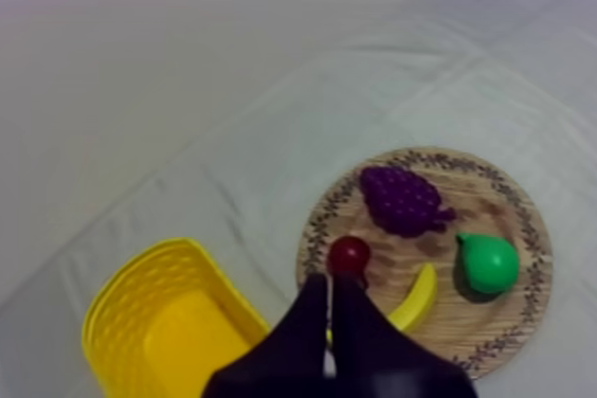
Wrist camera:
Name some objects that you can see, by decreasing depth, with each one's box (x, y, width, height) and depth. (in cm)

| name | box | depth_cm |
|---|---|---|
| yellow plastic basket | [83, 239, 186, 159] | 51.3 |
| purple toy grapes | [359, 166, 97, 72] | 49.2 |
| red toy fruit | [327, 235, 43, 52] | 47.4 |
| round wooden plate | [297, 147, 256, 231] | 43.7 |
| yellow toy banana | [387, 264, 50, 68] | 43.4 |
| green toy fruit | [457, 233, 63, 61] | 42.5 |

